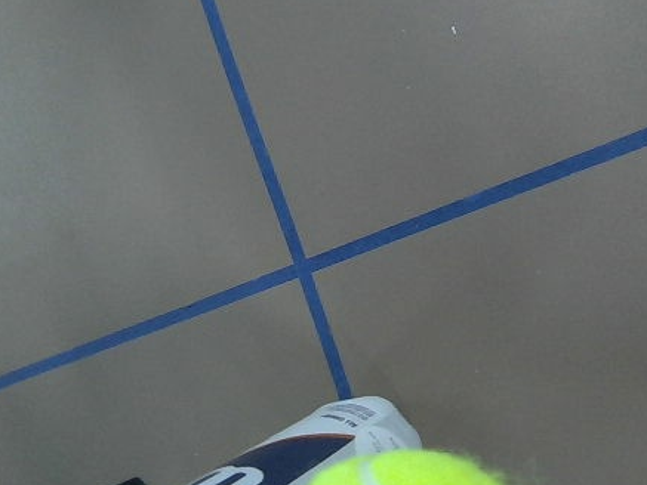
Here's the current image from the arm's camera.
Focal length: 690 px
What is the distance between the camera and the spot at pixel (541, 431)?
About 40.9 centimeters.

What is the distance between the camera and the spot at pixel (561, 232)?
About 40.5 centimeters.

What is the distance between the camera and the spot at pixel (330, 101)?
About 46.0 centimeters.

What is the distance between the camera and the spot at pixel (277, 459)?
About 31.7 centimeters.

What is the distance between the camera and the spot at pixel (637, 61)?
About 39.0 centimeters.

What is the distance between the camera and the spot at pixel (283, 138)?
About 47.3 centimeters.

